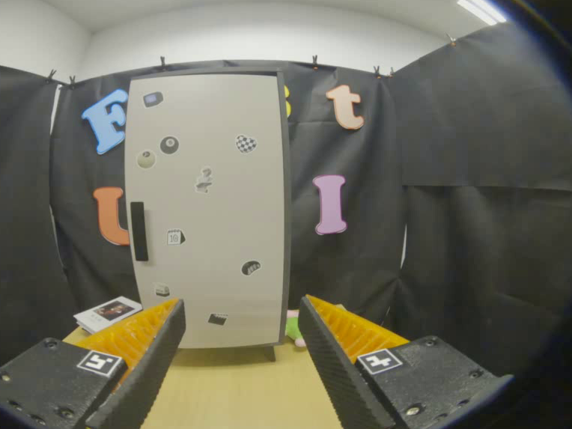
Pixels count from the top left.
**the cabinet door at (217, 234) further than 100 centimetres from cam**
no

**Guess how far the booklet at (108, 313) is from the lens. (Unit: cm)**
72.5

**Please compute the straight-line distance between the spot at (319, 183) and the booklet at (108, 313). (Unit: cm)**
117.9

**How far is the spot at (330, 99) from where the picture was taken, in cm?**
116.4

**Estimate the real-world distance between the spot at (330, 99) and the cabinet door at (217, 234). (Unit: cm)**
105.9

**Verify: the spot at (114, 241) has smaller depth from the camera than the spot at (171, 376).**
no

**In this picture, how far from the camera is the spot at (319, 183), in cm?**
120.3

